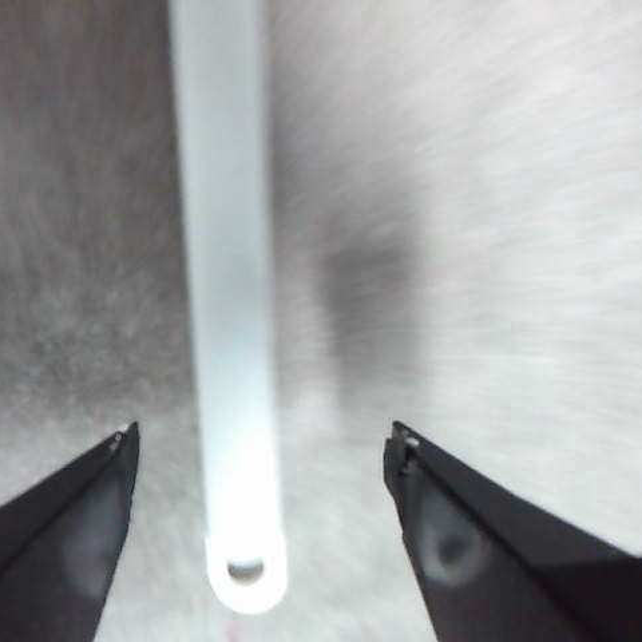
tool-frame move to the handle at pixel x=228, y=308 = Left by 0.4 inches; up by 0.8 inches; forward by 1.3 inches.
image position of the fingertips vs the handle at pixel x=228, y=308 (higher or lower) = Lower.
